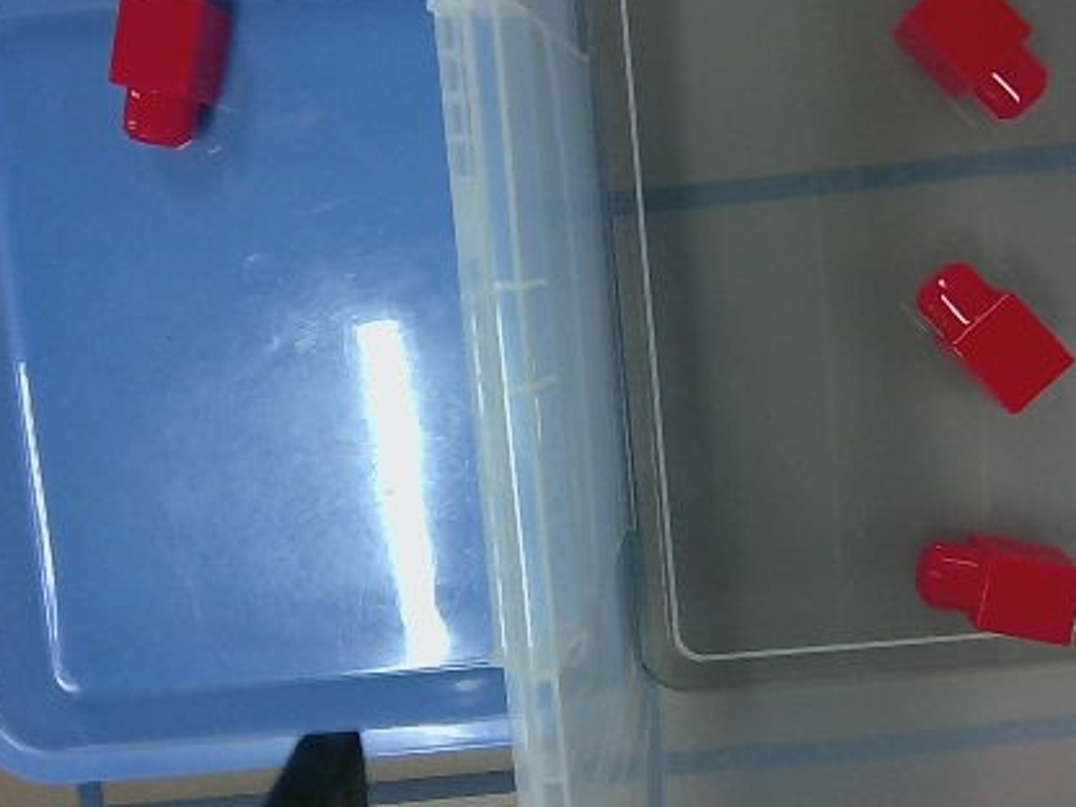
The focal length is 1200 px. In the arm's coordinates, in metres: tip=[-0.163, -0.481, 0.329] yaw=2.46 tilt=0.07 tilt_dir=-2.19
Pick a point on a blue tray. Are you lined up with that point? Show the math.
Blue tray: pixel (192, 386)
Where the gripper would land: (674, 429)
Gap right in the picture: about -0.199 m
Gap up in the picture: about 0.021 m
Picture right, in the arm's axes = (cos(yaw), sin(yaw)) = (cos(2.46), sin(2.46)) = (-0.777, 0.630)
Picture up, in the arm's axes = (-sin(yaw), cos(yaw)) = (-0.630, -0.777)
Move = gap right * picture right + gap up * picture up = -0.199 * (-0.777, 0.630) + 0.021 * (-0.630, -0.777) = (0.141, -0.142) m
Goal = tip + move = (-0.163, -0.481) + (0.141, -0.142) = (-0.022, -0.623) m
Distance to move = sqrt(0.141^2 + (-0.142)^2) = 0.200 m
Lined up (within 0.02 m)? 0.200 >= 0.02, so no
